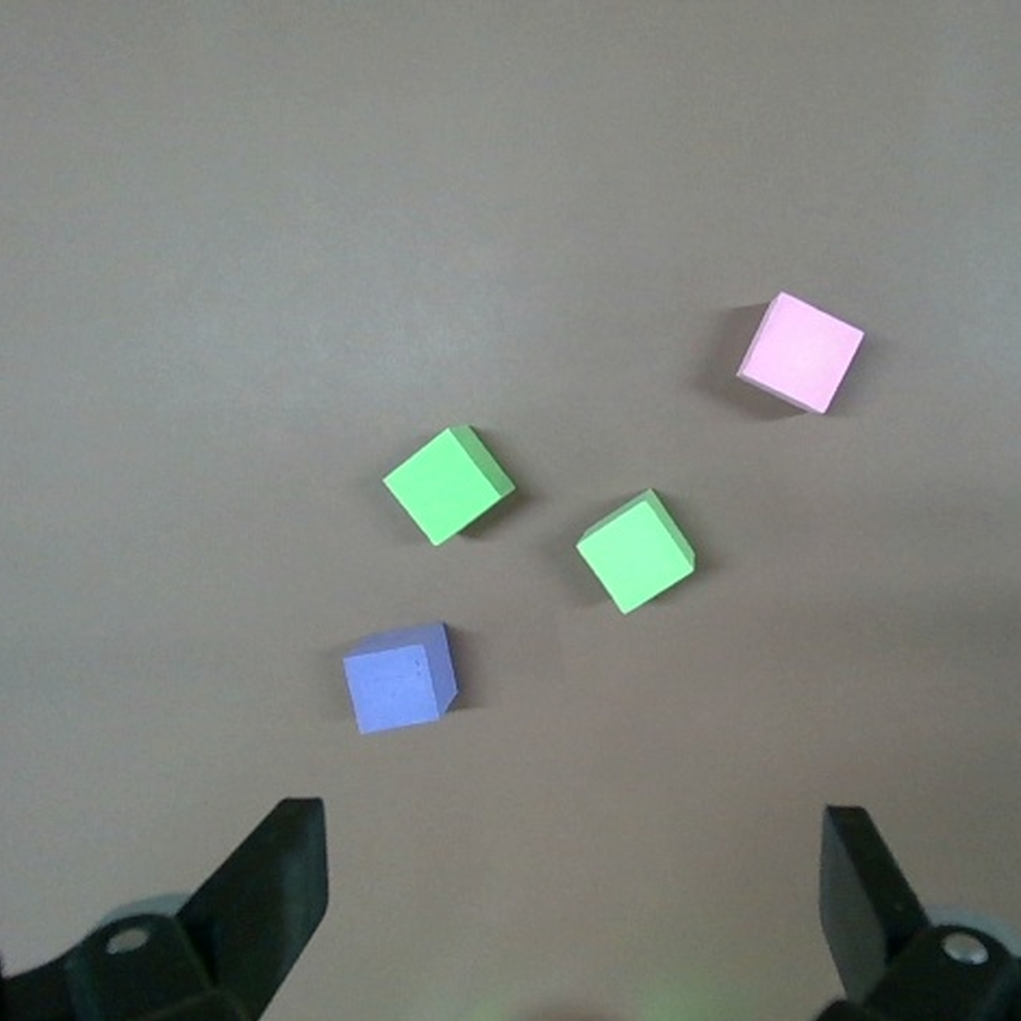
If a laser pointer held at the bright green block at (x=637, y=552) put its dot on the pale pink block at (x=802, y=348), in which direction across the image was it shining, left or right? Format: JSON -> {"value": "right"}
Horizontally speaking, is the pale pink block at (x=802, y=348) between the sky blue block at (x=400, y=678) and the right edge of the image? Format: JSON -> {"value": "yes"}
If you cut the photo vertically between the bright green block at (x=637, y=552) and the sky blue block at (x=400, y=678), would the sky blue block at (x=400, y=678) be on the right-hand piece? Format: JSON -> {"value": "no"}
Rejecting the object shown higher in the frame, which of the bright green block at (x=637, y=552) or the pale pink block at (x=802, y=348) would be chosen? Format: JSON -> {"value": "the bright green block"}
